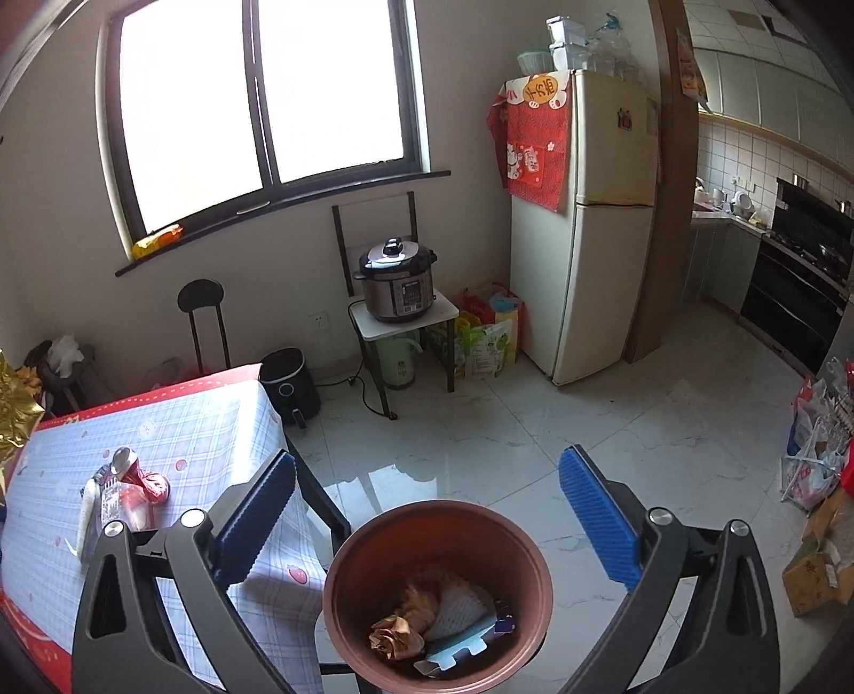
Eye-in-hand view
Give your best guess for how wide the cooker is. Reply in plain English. The physical width of the cooker comes out to 28.1 centimetres.
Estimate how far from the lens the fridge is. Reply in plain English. Along the camera's viewing axis, the fridge is 100.0 centimetres out.
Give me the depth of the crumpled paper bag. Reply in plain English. The crumpled paper bag is at a depth of 28.4 centimetres.
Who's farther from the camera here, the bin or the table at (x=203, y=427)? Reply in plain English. Comparing the table and the bin, the more distant object is the table.
